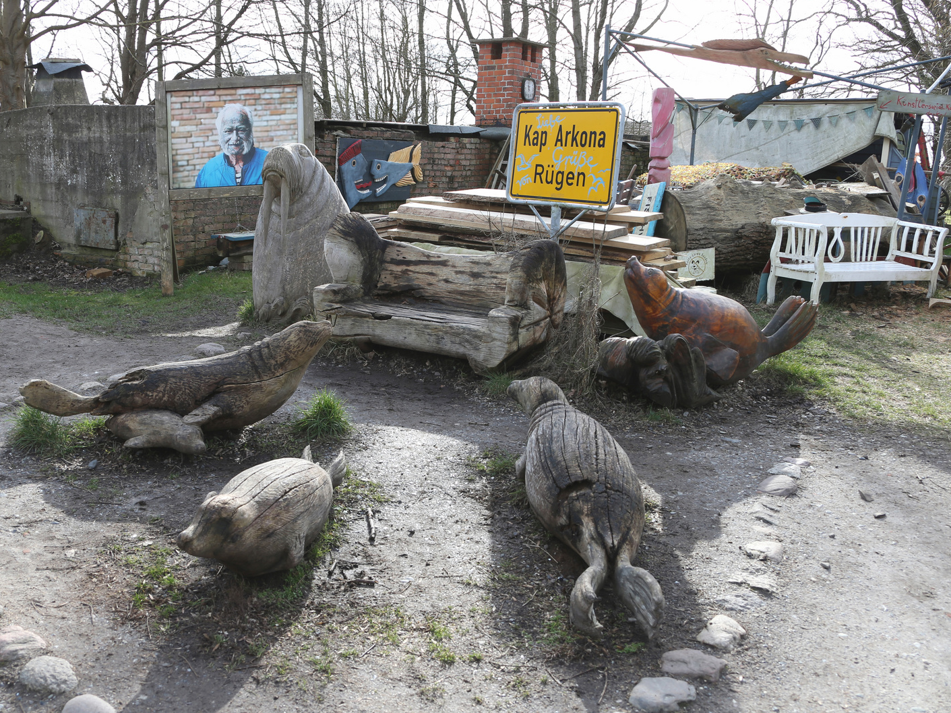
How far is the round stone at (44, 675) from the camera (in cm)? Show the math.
Endpoints: (20, 670), (77, 680)
True span ≈ 17.8 cm
Span in the image = √((77 − 20)² + (680 − 670)²) = 58 px
Focal length ≈ 740 px
Depth = focal length × true span / span in the image = 740 × 17.8 / 58 = 227.1 cm
